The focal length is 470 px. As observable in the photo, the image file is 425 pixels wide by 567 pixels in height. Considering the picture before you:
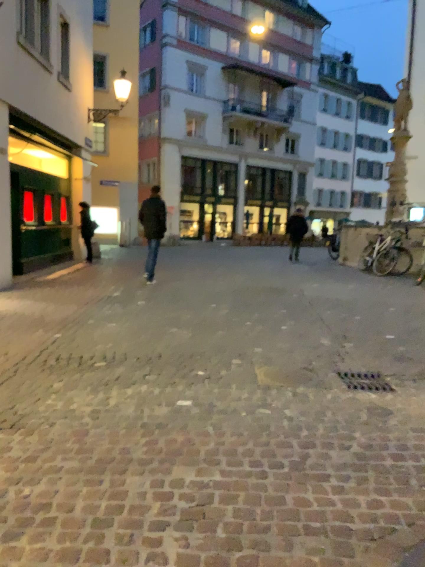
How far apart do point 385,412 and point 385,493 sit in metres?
1.02

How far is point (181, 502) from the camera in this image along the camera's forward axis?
2.13 m

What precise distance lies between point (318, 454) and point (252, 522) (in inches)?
28.1

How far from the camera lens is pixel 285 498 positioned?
7.09ft

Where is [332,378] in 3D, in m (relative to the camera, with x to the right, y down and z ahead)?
(0.98, 0.82, 3.83)

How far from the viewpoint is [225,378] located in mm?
3793

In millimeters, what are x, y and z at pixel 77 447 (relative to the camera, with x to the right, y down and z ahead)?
(-749, 949, 2631)

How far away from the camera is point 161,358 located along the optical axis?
4.29m

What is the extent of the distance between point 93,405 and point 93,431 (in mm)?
420

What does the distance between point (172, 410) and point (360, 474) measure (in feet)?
4.23

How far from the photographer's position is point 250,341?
16.1 ft

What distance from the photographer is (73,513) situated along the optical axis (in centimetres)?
206

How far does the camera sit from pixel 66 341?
15.8 ft

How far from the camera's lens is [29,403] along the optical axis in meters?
3.28

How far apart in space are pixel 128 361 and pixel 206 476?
2.02 meters

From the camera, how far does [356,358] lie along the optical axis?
4.38 metres

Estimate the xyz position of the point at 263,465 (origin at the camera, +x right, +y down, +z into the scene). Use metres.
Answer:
(0.27, 0.97, 2.44)
